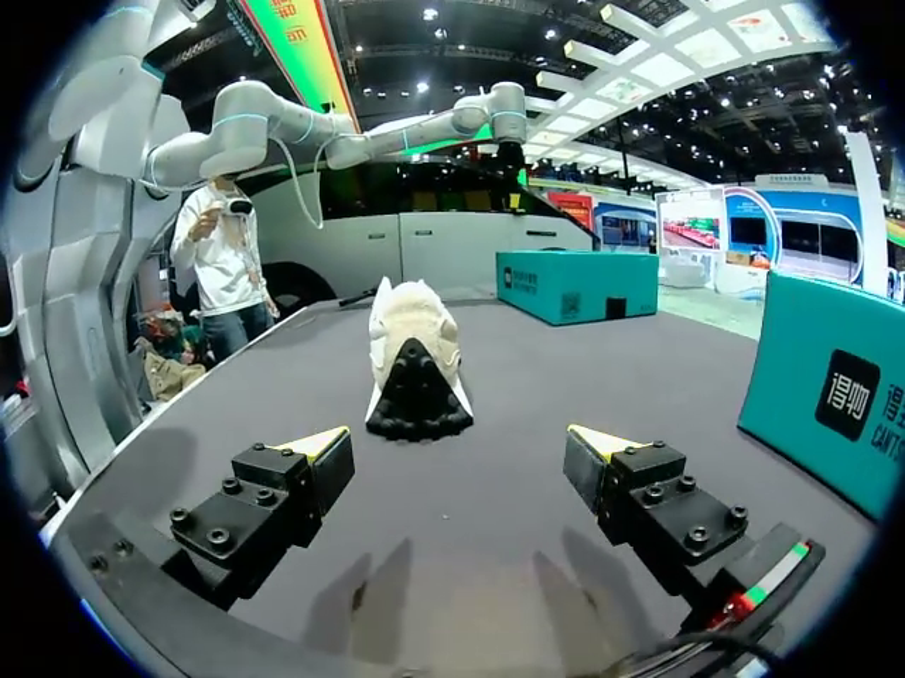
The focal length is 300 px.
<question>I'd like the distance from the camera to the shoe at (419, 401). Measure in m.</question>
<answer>0.226</answer>
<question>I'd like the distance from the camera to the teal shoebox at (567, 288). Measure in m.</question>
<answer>0.541</answer>
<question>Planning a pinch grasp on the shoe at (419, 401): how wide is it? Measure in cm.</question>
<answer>7.4</answer>
